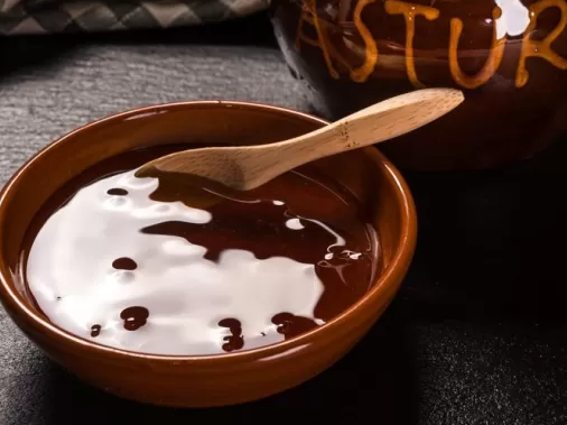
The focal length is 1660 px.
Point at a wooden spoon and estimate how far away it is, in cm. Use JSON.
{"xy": [308, 145], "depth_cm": 46.0}
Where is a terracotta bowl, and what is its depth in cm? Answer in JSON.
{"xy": [217, 367], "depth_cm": 40.0}
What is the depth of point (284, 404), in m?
0.439
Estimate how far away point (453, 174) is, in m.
0.524
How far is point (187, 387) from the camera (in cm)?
40.5
